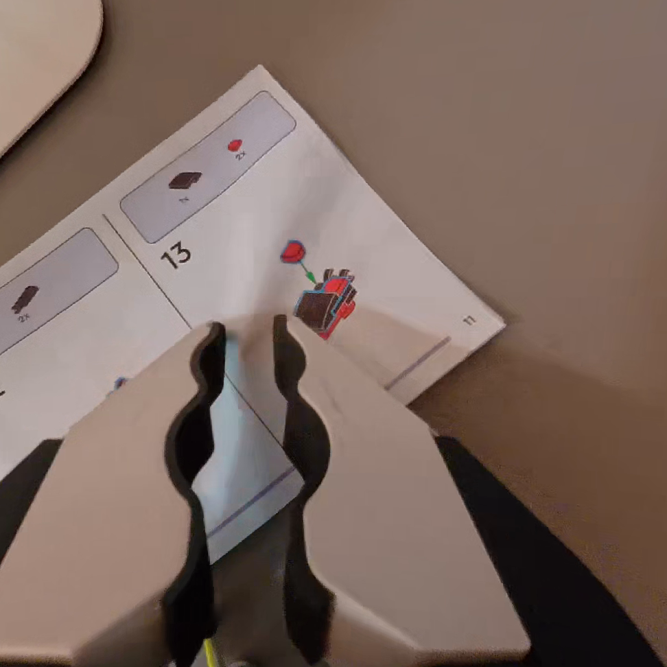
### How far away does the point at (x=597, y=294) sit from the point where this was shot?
163 millimetres

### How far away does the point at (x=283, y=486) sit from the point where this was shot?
141 millimetres

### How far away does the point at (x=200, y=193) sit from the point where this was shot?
161 millimetres

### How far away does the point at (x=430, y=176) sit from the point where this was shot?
169 millimetres

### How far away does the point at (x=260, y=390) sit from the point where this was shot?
148 millimetres

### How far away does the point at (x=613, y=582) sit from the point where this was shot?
143 millimetres

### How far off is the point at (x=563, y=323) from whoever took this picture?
160 millimetres

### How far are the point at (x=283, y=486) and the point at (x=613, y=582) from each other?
85 millimetres

